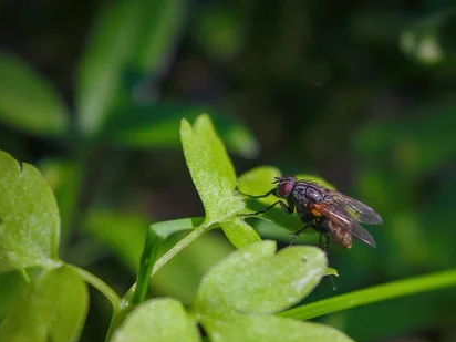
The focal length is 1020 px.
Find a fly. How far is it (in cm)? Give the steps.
Pixel: (323, 211)
Endpoints: (245, 194), (374, 240)
Size in pixels = sqrt((374 - 245)^2 + (240 - 194)^2) = 137 px
True size: about 1.3 cm
Distance from the camera = focal length * true size / size in pixels = 1020 * 1.3 / 137 = 9.7 cm
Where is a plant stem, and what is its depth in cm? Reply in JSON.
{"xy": [394, 290], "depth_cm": 8.5}
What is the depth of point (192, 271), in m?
0.123
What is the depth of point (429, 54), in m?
0.118
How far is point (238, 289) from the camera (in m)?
0.073
